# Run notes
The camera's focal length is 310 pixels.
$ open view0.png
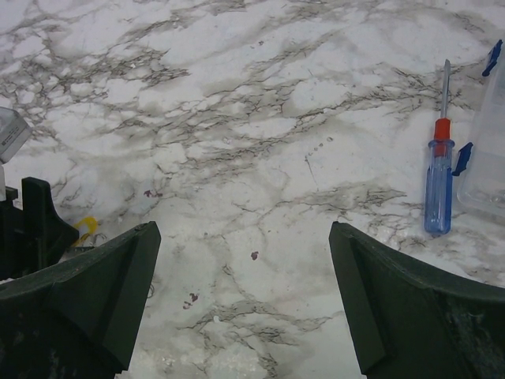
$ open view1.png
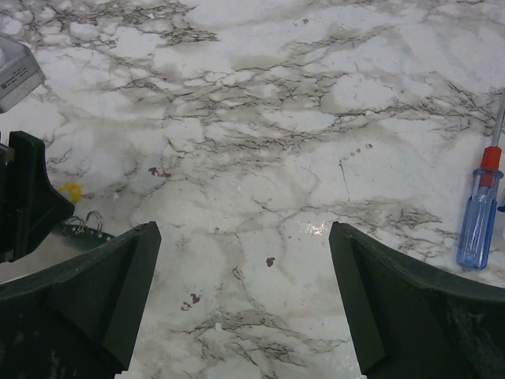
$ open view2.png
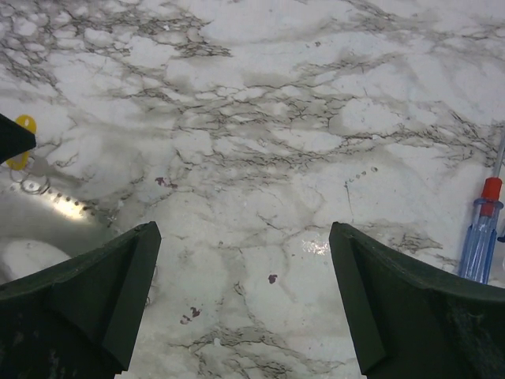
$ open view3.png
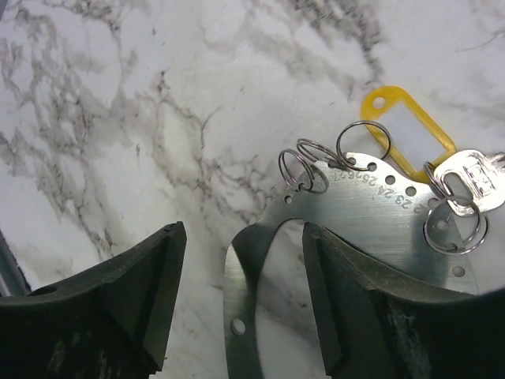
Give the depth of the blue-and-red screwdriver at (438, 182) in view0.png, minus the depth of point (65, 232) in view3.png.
5.5 centimetres

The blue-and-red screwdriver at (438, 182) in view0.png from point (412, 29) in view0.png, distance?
20.0 centimetres

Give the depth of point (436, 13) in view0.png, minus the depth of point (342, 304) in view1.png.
8.9 centimetres

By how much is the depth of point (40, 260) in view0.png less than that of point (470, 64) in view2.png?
6.9 centimetres

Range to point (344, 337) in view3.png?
8.6 centimetres

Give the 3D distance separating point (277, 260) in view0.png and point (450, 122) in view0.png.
23.9 centimetres

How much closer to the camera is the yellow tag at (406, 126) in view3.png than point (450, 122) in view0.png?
19.5 centimetres

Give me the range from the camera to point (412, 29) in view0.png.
37.2 centimetres

